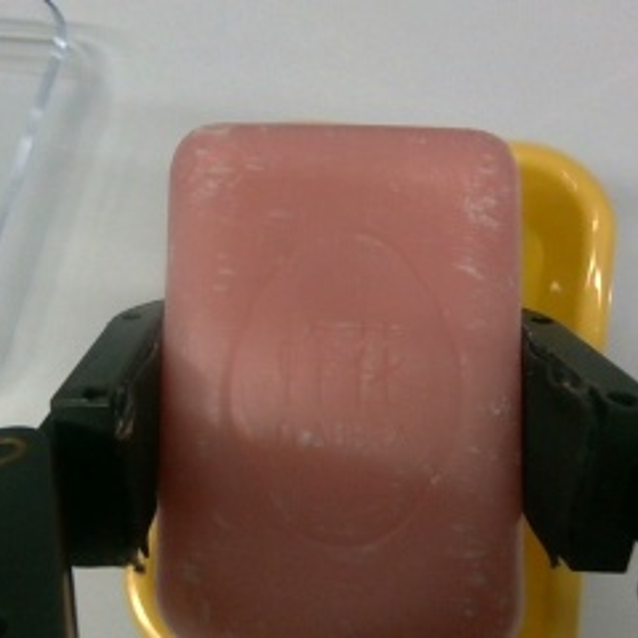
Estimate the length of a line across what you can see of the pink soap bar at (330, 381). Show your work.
Actual span: about 4.6 cm
Opposite edges: (163, 381), (519, 381)
Apparent span = 519 - 163 = 356 px
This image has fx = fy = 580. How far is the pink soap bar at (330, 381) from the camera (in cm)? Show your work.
Distance = focal length * actual span / apparent span = 580 * 4.6 / 356 = 7.5 cm
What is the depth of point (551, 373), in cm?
7.0
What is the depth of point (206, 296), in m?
0.072
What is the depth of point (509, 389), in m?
0.072
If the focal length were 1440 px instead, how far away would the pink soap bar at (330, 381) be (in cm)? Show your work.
Distance = focal length * actual span / apparent span = 1440 * 4.6 / 356 = 18.6 cm
